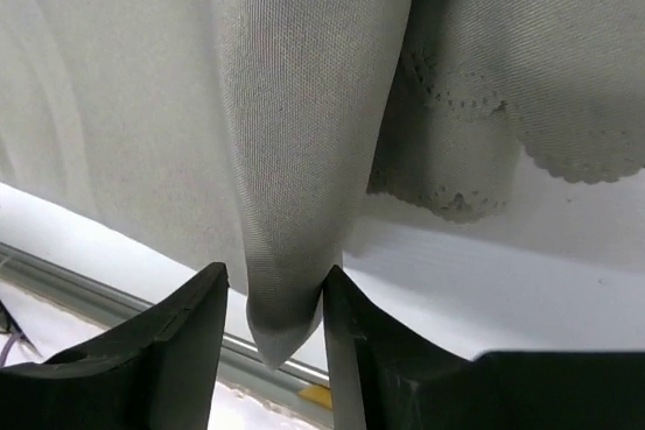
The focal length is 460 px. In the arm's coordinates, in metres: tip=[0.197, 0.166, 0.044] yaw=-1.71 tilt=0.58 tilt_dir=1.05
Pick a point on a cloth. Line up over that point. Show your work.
Cloth: pixel (191, 90)
Where the gripper would land: (273, 273)
Error right in the image ≈ -0.042 m
Error up in the image ≈ 0.047 m
Image right, in the arm's axes = (cos(yaw), sin(yaw)) = (cos(-1.71), sin(-1.71)) = (-0.139, -0.990)
Image up, in the arm's axes = (-sin(yaw), cos(yaw)) = (0.990, -0.139)
Move = error right × image right + error up × image up = -0.042 × (-0.139, -0.990) + 0.047 × (0.990, -0.139) = (0.052, 0.035) m
Goal = tip + move = (0.197, 0.166) + (0.052, 0.035) = (0.249, 0.201) m
Length of the move = √(0.052² + 0.035²) = 0.063 m
Lined up already (within 0.02 m)? 0.063 ≥ 0.02, so no
